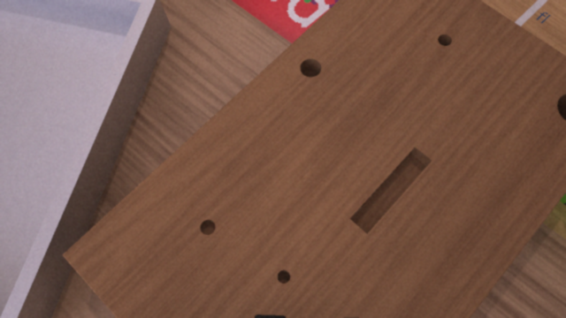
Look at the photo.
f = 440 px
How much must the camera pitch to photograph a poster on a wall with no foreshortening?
About 70 deg.

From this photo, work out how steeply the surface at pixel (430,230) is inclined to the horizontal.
About 0 deg.

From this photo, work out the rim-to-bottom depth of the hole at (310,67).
About 0.009 m.

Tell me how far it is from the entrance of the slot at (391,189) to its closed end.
About 0.007 m.

